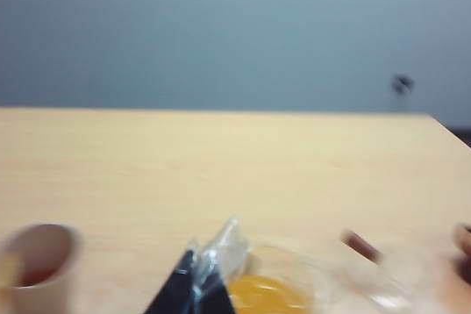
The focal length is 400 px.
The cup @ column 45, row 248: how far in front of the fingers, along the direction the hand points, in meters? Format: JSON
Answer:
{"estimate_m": 0.219}
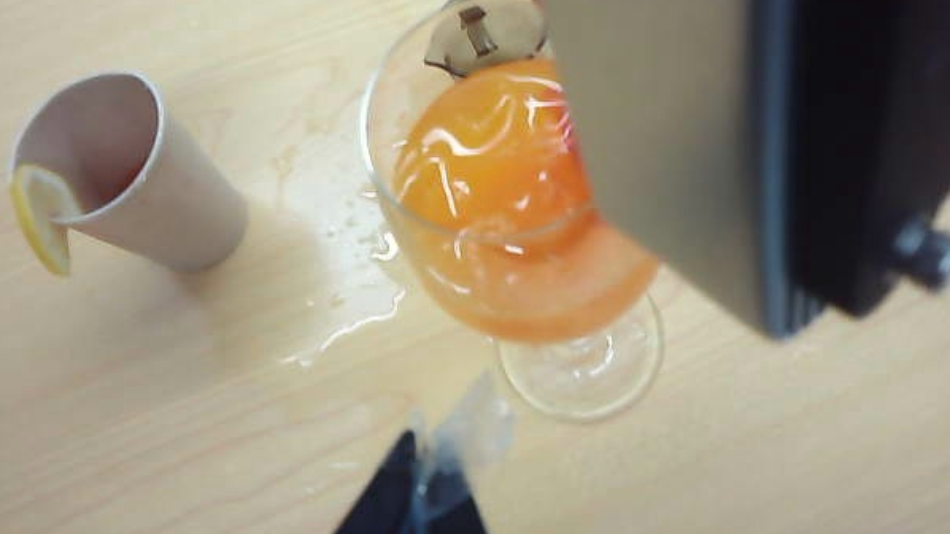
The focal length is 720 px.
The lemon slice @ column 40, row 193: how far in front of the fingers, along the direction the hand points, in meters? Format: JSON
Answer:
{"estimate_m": 0.190}
